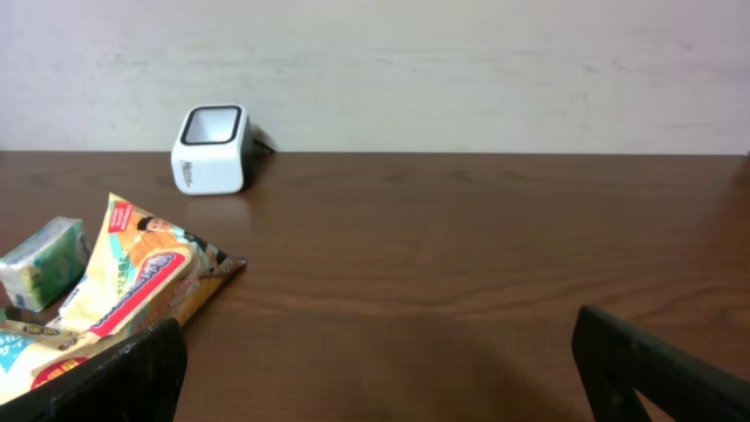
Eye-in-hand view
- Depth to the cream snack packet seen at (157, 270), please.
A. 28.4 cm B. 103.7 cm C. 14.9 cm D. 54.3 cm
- A
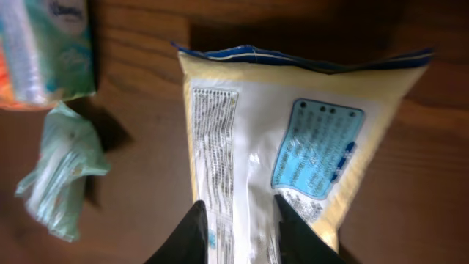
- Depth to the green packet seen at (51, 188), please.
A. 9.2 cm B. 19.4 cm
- B
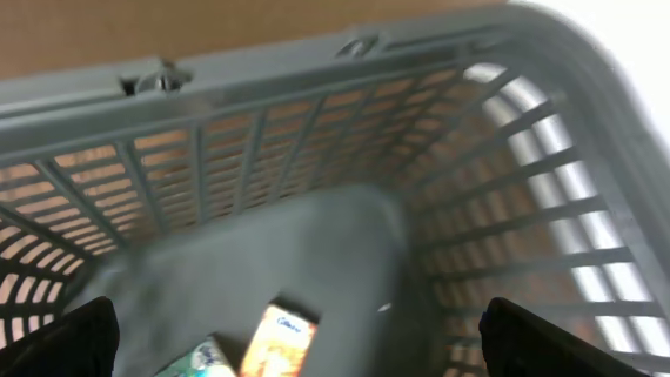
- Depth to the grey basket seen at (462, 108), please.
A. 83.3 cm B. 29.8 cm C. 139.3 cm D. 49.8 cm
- B
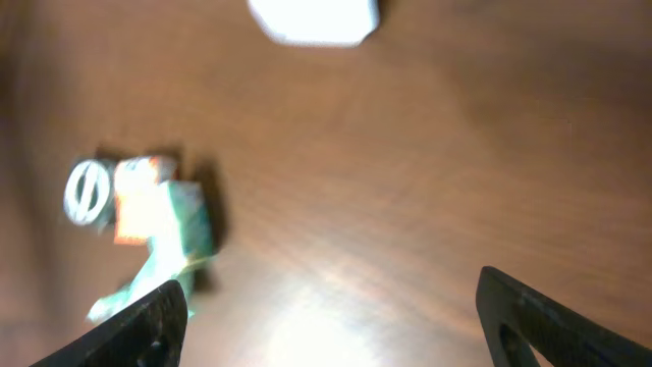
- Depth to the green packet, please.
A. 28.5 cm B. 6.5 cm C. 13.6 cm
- A
